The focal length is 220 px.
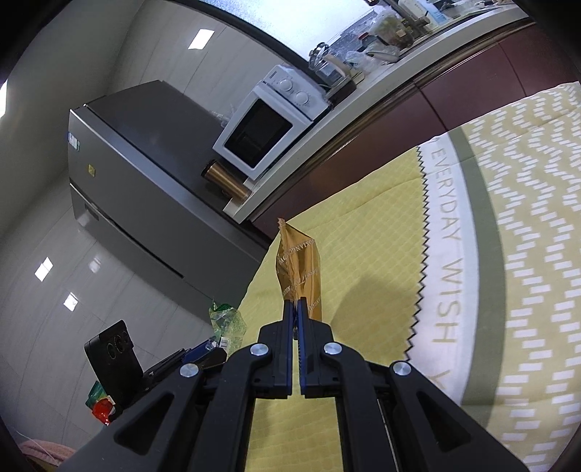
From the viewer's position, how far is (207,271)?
966 millimetres

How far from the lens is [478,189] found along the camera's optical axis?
149 millimetres

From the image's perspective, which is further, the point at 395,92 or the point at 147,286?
the point at 147,286

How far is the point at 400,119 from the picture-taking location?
44.5 centimetres

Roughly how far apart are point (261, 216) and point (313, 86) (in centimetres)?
51.9

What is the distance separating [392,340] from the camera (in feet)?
0.488

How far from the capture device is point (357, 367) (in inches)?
2.66

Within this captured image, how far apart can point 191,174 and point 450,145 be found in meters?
0.854

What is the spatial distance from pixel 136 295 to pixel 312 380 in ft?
5.210

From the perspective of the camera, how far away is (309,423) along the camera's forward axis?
0.488ft

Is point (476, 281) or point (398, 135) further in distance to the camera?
point (398, 135)

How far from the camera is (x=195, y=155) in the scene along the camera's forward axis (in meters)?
0.838

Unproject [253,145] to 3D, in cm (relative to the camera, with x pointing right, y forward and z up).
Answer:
(-15.4, 80.8, 42.2)

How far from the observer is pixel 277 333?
9.5cm

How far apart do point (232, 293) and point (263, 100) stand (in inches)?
34.16

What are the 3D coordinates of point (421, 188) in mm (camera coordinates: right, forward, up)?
(148, 218, 72)

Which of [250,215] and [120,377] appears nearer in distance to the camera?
[120,377]

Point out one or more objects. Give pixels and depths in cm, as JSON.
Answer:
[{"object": "gold wrapper", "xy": [300, 261], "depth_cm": 13.3}]
